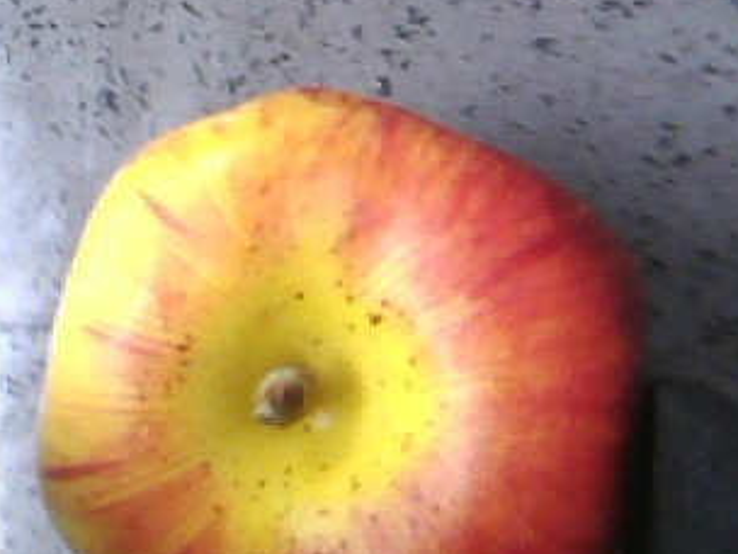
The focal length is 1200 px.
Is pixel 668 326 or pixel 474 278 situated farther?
pixel 668 326

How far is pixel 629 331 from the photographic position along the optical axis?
0.121 m

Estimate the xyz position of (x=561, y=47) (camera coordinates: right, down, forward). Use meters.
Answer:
(0.029, -0.035, 0.180)

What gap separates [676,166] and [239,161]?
84 mm

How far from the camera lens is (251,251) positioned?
115mm

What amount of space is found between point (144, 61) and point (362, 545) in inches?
3.90

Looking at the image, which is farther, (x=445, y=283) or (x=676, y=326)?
(x=676, y=326)

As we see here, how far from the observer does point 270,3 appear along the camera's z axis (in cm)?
18.5

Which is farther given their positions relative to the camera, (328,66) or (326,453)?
(328,66)

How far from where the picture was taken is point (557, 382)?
116 mm

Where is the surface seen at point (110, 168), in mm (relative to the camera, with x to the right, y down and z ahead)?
(-41, -17, 186)

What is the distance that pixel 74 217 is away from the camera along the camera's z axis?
186 millimetres

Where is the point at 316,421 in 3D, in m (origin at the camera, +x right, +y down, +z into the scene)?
(-0.005, 0.014, 0.117)

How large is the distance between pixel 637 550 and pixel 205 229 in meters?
0.050

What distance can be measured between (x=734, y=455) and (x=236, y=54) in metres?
0.109

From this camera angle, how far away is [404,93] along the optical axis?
183 millimetres

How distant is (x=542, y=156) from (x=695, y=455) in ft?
0.270

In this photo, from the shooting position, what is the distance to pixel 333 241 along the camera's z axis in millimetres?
115

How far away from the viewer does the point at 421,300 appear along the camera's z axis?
0.376ft

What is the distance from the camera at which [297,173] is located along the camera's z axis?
11.5 centimetres
